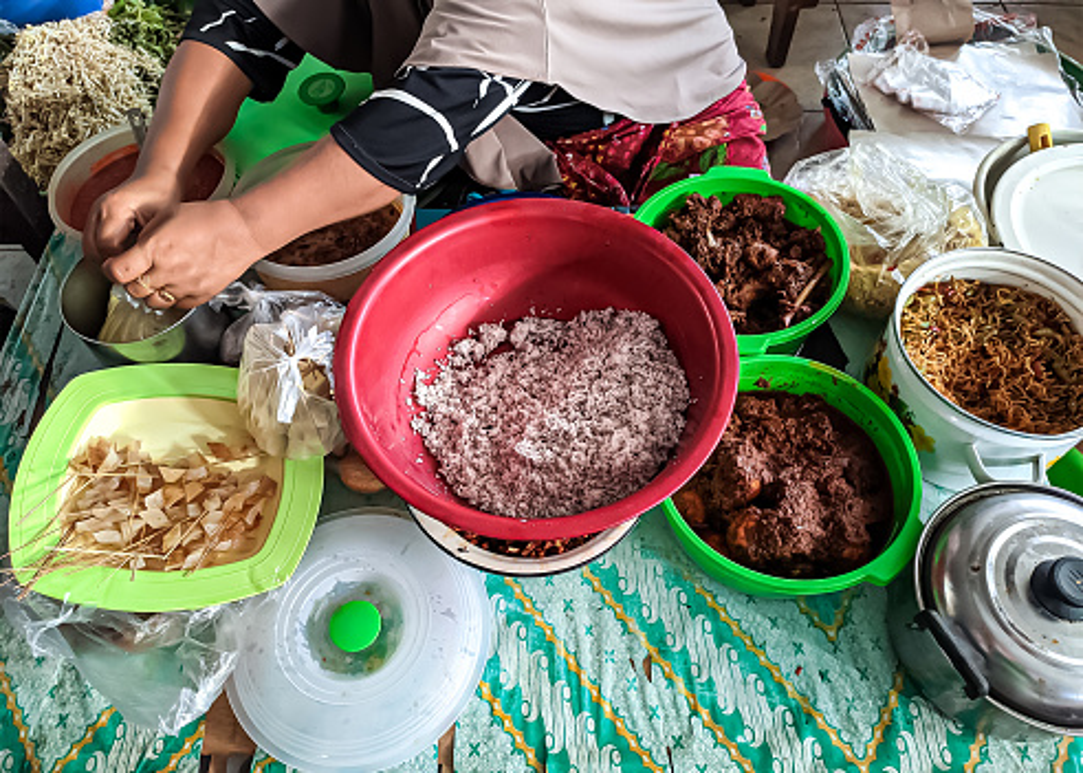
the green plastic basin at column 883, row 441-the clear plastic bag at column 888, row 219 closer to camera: The green plastic basin.
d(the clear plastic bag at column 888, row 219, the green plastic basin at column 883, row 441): 30 centimeters.
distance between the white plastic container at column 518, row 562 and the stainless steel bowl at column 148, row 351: 42 centimeters.
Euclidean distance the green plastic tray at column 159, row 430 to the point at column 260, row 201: 26 centimeters.
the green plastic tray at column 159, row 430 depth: 82 centimeters.
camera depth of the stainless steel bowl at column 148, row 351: 81 centimeters.
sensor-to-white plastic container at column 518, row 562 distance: 74 centimeters.
